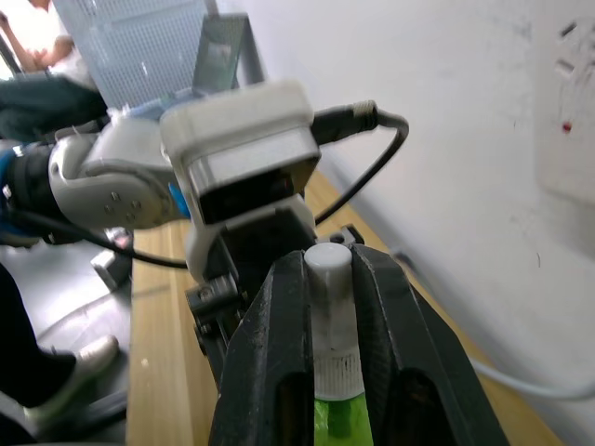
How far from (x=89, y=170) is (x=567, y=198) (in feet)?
0.83

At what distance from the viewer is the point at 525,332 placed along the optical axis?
277 millimetres

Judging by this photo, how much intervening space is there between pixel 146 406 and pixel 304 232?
10.70 inches

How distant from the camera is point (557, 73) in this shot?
15.6 centimetres

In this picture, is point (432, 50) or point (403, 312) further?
point (432, 50)

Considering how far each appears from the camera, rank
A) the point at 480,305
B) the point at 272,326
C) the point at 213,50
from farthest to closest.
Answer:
the point at 213,50
the point at 480,305
the point at 272,326

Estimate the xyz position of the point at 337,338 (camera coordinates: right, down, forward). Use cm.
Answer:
(1.1, 3.5, 10.6)

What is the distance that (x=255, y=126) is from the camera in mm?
114

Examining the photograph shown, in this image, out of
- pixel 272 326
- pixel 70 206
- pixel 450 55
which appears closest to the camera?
pixel 272 326

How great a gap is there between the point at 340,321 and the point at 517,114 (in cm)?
19.8

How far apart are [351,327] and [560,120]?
141mm

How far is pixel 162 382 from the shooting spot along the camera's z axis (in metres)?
0.34

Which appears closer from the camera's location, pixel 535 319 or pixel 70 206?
pixel 70 206

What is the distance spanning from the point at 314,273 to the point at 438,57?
0.25 metres

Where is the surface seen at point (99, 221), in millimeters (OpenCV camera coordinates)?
(-121, 1, 220)

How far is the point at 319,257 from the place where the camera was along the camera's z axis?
9.5 centimetres

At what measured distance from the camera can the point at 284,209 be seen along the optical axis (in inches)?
6.25

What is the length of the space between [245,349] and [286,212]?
9.8 cm

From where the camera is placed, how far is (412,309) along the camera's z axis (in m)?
0.07

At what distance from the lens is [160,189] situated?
0.21 meters

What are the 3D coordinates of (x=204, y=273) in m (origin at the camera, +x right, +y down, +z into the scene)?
(-0.044, 0.025, 0.172)

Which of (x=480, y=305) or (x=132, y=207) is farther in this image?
(x=480, y=305)

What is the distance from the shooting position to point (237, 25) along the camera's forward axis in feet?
2.62
